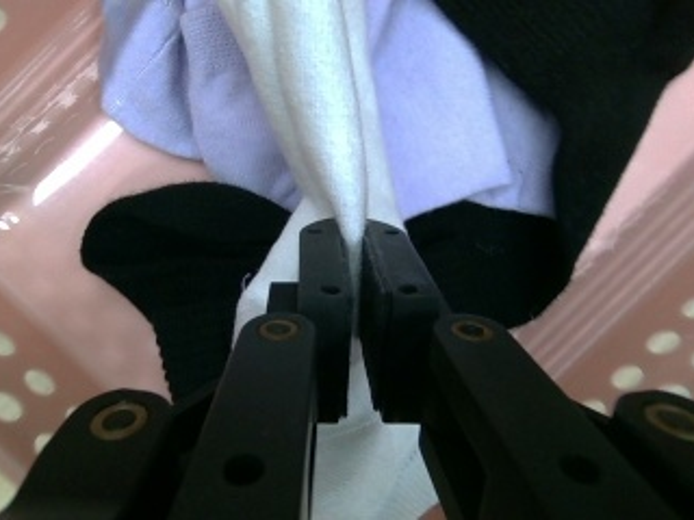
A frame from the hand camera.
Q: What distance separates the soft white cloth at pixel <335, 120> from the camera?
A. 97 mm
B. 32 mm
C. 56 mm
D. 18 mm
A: A
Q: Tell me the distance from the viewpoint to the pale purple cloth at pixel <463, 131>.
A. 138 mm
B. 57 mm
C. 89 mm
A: A
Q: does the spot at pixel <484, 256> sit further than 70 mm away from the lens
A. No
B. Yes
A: B
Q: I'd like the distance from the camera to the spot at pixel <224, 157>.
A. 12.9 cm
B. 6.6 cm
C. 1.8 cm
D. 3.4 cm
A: A
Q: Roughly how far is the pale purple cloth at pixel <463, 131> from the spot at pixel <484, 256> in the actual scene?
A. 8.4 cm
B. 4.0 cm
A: B
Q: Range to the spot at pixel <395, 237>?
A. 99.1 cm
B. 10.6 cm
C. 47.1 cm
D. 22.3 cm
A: B
